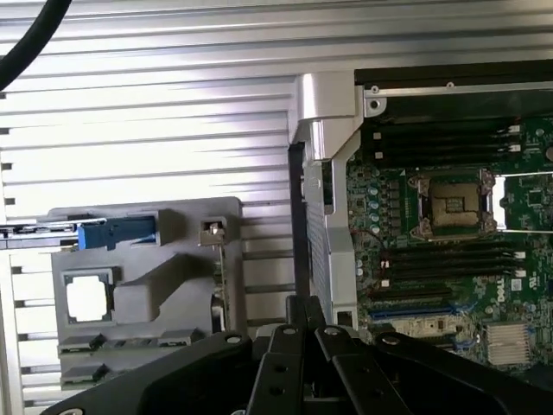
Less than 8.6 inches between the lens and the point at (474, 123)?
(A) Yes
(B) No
B
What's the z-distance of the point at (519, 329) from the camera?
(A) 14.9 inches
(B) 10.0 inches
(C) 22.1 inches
A
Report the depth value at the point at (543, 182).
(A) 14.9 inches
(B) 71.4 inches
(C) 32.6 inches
A
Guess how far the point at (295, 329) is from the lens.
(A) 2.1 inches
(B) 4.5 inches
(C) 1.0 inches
B
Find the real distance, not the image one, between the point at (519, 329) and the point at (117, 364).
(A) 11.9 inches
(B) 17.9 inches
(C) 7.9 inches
B
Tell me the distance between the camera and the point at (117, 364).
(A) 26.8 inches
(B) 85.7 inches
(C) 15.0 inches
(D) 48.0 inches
C
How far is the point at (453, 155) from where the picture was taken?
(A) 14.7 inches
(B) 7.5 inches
A
